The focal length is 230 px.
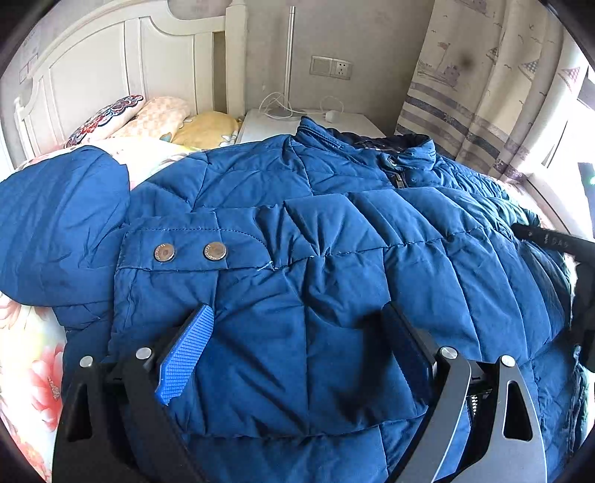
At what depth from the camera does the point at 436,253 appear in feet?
0.429

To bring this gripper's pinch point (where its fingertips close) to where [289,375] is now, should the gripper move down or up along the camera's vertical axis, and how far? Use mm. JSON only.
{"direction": "down", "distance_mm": 24}

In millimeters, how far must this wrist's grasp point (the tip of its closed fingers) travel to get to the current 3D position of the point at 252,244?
44

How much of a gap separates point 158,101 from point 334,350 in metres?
0.968

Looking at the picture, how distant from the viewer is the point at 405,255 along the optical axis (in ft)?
0.425

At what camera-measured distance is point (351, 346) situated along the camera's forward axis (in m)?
0.100

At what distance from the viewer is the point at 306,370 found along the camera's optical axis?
92 mm

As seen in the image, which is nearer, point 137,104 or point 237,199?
point 237,199

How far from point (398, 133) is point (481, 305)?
0.786 metres

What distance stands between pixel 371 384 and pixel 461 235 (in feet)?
0.412

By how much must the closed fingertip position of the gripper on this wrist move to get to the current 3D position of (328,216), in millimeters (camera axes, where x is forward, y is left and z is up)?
(14, -18, 52)

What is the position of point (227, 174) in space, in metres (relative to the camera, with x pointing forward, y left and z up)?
(0.196, 0.066, 0.064)

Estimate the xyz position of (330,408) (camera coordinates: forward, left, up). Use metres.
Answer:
(0.080, -0.014, -0.072)

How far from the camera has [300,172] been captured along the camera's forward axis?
204 millimetres

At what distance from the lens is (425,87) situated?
545 mm

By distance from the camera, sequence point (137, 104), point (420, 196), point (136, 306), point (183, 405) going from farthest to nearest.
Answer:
point (137, 104)
point (420, 196)
point (136, 306)
point (183, 405)

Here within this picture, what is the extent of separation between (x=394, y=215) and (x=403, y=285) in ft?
0.174

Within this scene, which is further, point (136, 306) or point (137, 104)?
point (137, 104)

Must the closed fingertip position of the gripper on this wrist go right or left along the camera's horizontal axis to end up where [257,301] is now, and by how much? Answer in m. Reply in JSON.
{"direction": "left", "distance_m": 0.021}

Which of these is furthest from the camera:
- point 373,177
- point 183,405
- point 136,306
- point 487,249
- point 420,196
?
point 373,177

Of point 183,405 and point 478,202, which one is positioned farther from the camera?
point 478,202

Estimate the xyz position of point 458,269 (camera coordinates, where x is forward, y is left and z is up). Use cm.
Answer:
(12.4, -10.5, -1.7)

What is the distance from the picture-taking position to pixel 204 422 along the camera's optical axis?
2.77 inches

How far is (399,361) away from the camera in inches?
3.26

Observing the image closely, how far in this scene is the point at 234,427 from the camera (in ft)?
0.233

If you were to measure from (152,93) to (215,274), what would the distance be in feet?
3.318

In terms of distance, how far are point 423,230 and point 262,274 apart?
4.39 inches
